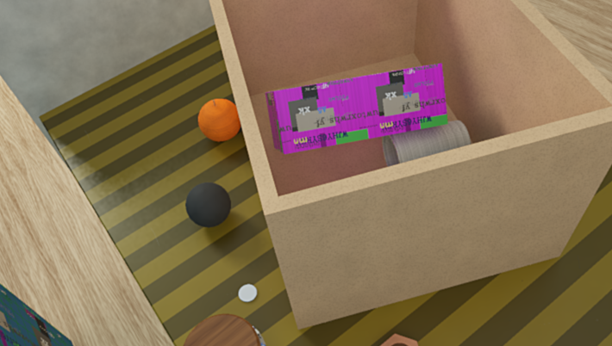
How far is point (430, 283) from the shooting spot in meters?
0.546

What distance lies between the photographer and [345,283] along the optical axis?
0.497 meters

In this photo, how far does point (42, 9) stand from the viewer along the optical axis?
73.4 cm

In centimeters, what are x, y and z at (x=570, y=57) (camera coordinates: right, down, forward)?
(22.8, -10.0, 45.4)

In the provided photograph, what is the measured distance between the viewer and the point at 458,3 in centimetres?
62.6

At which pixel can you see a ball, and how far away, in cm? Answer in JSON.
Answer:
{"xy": [208, 204], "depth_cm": 60.8}

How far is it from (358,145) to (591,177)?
12.04 inches

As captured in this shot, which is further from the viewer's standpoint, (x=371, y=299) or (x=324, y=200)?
(x=371, y=299)

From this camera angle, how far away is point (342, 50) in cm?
77.6

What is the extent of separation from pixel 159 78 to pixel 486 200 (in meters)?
0.598

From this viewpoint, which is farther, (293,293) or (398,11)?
(398,11)

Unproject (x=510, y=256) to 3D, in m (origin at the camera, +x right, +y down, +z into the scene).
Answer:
(0.214, 0.087, 0.543)

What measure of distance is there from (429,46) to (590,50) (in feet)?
4.025

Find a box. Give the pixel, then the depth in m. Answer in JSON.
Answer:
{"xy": [357, 108], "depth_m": 0.585}

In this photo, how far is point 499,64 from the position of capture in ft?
1.864

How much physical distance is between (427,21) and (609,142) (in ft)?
1.194

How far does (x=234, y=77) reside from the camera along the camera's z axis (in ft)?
1.596

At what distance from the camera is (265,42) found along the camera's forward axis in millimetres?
730

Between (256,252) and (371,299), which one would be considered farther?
(256,252)
